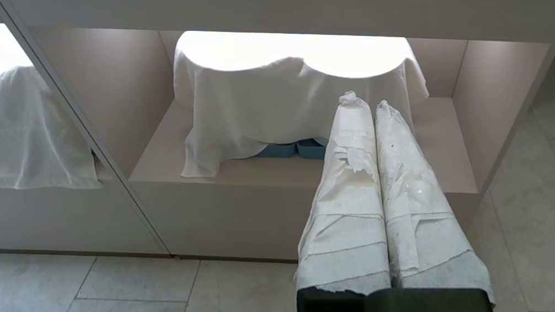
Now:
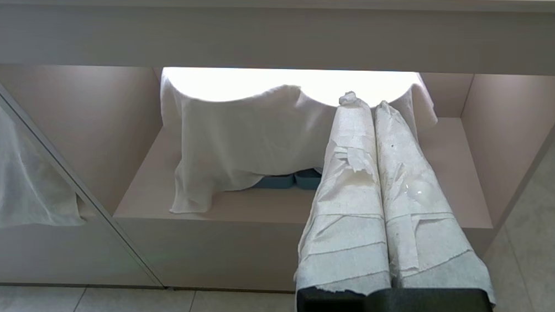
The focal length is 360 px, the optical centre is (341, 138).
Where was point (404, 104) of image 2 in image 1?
[397, 76]
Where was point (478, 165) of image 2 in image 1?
[467, 138]
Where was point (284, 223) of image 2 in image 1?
[286, 187]
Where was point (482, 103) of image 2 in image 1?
[470, 80]
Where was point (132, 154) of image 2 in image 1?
[146, 125]
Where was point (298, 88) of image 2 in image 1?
[301, 60]
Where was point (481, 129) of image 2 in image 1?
[469, 104]
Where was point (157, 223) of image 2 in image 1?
[169, 187]
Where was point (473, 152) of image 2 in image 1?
[462, 127]
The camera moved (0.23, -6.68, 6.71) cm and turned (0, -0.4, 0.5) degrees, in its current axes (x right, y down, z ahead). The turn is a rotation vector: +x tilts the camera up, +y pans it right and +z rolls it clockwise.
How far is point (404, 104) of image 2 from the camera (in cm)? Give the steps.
Match in image 1: (397, 76)
Lens distortion: small
Corrected for the turn = (397, 76) rotated by (0, 0.4, -0.5) degrees = (399, 75)
Shift in y = 75 - 104 = -29 px
Pixels from centre = 75 - 138 = -63 px
Depth = (focal length * move down - pixels from centre * move ahead) / shift = (360 * (-6.68) - (-63) * 6.71) / (-29) = (-2404.8 - (-422.73)) / (-29) = -1982.07 / (-29) = 68.3 cm
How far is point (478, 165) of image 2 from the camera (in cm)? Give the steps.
Match in image 1: (467, 138)
Lens distortion: small
Corrected for the turn = (467, 138) rotated by (0, 0.4, -0.5) degrees = (470, 137)
Shift in y = 137 - 165 = -28 px
Pixels from centre = 137 - 138 = -1 px
Depth = (focal length * move down - pixels from centre * move ahead) / shift = (360 * (-6.68) - (-1) * 6.71) / (-28) = (-2404.8 - (-6.71)) / (-28) = -2398.09 / (-28) = 85.6 cm
